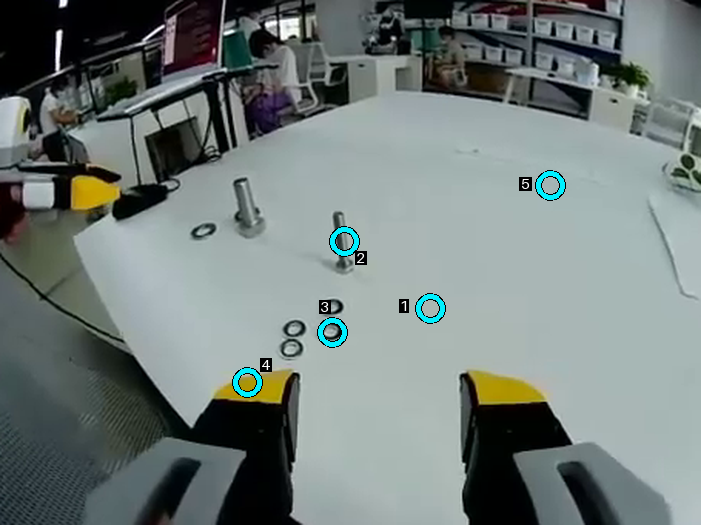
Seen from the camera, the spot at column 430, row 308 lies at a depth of 26.6 centimetres.
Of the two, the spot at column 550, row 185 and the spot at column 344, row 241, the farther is the spot at column 550, row 185.
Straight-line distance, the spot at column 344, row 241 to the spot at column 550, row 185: 35.2 centimetres.
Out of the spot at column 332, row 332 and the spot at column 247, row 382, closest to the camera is the spot at column 247, row 382.
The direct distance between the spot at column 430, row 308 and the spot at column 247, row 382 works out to 19.5 centimetres.
